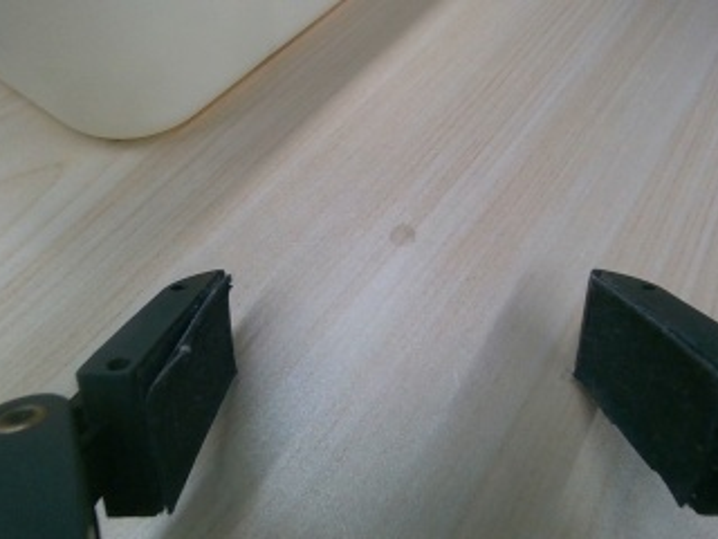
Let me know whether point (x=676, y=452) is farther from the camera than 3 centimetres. yes
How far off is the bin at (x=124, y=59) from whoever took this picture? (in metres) 0.111 metres
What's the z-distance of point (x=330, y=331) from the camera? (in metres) 0.108 metres
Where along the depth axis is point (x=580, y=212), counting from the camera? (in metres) 0.125 metres
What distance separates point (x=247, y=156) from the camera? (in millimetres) 132 millimetres
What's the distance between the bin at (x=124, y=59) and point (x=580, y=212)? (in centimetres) 11.7 centimetres
